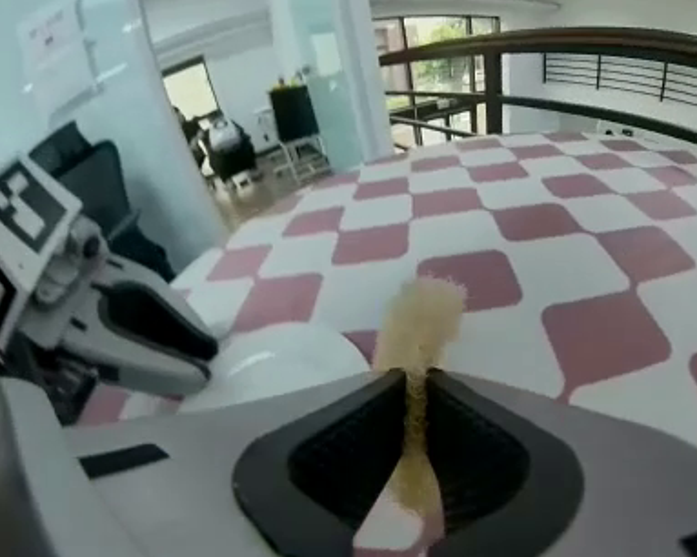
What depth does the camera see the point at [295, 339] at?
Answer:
9 in.
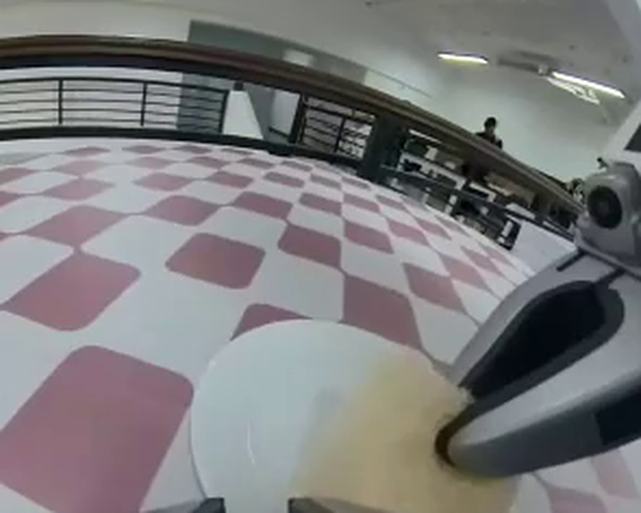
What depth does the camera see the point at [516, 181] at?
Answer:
62 in.
